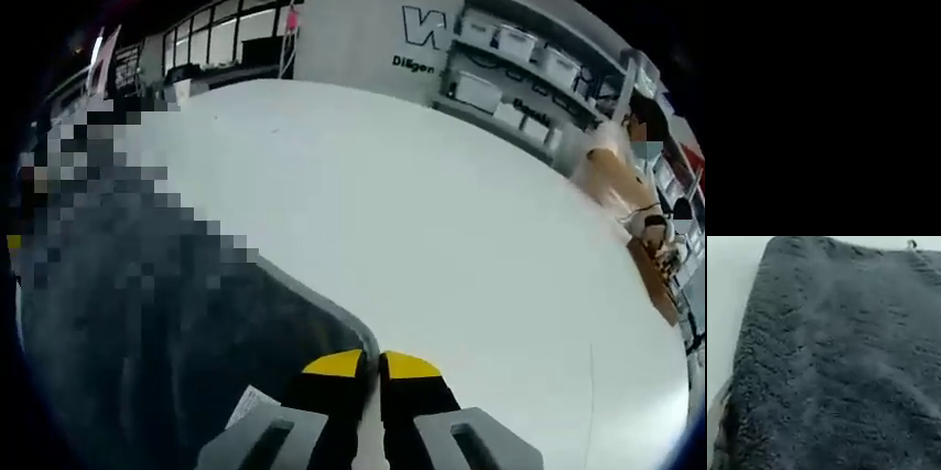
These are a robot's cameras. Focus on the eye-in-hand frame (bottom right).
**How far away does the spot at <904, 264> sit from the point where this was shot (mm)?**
353 millimeters

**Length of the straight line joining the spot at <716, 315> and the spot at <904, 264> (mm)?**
272 millimeters

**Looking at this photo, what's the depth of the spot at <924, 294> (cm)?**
29.1 centimeters

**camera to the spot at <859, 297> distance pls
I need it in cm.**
27.4 centimeters

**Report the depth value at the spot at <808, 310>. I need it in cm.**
23.8 centimeters

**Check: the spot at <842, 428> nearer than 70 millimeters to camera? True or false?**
false

